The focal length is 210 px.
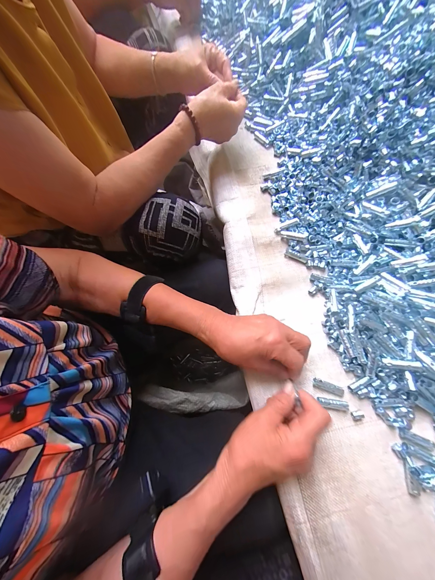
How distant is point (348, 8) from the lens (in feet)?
1.26

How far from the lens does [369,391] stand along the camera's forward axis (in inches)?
11.29

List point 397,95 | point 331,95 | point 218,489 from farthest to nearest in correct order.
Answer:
point 331,95, point 397,95, point 218,489

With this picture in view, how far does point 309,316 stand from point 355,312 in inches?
2.51

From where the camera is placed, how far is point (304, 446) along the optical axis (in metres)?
0.21

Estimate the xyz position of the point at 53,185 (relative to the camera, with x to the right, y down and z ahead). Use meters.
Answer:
(-0.228, -0.144, 0.295)

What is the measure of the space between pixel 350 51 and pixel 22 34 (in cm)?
49.1

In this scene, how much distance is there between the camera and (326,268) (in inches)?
13.81

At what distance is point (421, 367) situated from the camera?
269 mm

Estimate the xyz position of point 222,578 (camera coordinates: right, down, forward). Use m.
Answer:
(0.007, 0.371, 0.274)

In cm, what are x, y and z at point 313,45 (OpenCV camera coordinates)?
(17.8, -45.5, 39.6)

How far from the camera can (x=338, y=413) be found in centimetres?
28.4

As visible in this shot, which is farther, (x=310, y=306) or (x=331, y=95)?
(x=331, y=95)

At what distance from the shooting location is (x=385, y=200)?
0.34 meters

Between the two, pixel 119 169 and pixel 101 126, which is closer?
pixel 119 169

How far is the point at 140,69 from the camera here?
433mm

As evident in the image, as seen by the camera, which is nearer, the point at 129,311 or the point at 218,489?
the point at 218,489

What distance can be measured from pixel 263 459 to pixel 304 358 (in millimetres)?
119

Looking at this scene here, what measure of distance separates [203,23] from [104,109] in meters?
0.40

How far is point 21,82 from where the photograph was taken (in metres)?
0.23

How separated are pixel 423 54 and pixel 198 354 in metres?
0.72

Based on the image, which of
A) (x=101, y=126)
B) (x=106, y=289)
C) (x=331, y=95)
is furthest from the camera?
(x=101, y=126)

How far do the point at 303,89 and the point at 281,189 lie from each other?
19.9cm
